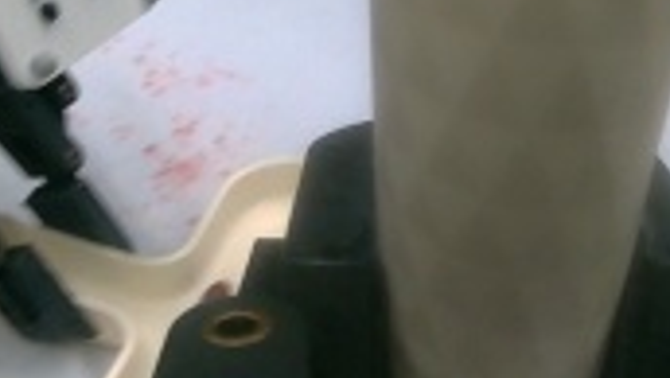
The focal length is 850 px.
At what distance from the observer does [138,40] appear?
17.53 inches

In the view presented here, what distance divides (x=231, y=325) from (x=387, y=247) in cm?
1.5

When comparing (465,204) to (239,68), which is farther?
(239,68)

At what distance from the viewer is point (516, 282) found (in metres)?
0.07

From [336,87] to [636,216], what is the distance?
360 mm

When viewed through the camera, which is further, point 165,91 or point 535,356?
point 165,91

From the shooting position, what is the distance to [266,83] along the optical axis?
0.42 meters

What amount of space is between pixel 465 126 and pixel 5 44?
157mm

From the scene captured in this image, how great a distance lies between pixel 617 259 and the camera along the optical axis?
0.07 m

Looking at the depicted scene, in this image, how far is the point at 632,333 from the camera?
77 millimetres

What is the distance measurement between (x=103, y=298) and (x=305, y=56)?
0.19 metres

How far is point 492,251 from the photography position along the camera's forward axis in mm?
68

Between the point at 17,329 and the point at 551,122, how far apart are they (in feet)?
0.81

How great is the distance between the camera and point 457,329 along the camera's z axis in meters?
0.07

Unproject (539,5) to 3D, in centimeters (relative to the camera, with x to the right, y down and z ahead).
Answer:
(1.4, -1.2, 5.5)

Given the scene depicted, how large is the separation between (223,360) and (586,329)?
3.2 centimetres

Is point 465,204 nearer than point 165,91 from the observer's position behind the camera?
Yes

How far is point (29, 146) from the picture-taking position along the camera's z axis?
0.28 meters

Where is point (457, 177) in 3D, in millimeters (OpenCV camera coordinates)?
(10, -1, 65)

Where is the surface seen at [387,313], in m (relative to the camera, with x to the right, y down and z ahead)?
(0.005, 0.012, 0.081)

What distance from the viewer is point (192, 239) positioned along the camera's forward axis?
1.010 ft
